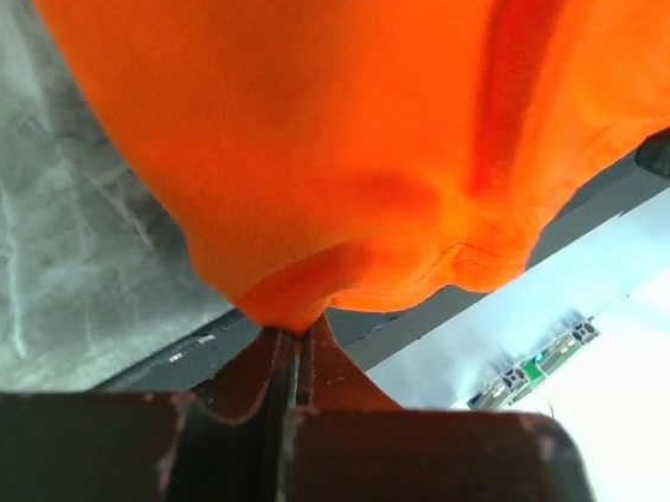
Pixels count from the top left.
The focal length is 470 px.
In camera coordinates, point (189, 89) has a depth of 3.2 inches.
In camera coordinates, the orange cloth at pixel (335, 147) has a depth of 4.0 inches.
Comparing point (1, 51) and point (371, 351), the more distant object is point (371, 351).
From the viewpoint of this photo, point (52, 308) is 4.1 inches away.
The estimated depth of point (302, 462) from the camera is 1.2 inches.
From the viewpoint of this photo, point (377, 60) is 3.7 inches away.
